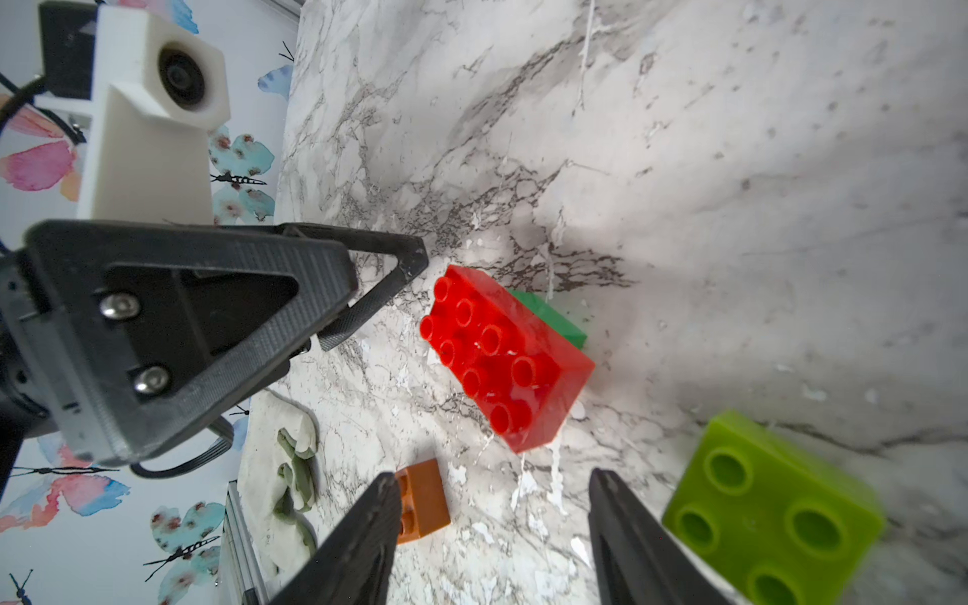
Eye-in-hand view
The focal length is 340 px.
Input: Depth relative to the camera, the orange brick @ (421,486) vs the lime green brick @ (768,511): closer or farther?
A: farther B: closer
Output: A
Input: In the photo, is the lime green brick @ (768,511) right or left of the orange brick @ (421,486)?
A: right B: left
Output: A
